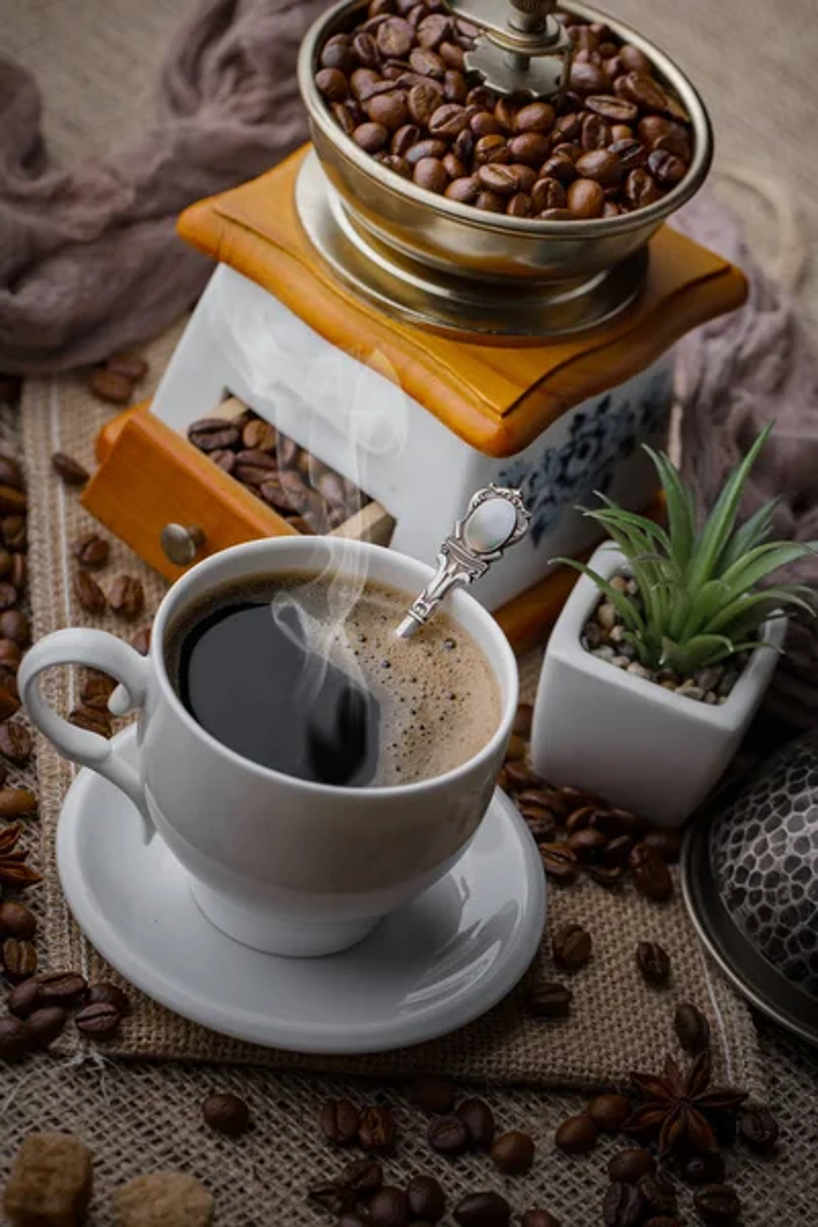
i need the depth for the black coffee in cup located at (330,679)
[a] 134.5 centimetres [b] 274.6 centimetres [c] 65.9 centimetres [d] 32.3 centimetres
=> c
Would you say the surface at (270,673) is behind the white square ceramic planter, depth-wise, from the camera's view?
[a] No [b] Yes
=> a
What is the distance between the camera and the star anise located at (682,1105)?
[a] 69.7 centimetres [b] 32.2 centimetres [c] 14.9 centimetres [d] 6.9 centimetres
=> a
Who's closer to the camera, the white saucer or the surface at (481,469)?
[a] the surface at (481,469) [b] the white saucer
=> b
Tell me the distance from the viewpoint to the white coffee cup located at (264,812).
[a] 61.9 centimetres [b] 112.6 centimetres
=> a
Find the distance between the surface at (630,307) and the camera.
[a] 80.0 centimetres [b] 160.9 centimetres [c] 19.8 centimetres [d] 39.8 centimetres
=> a
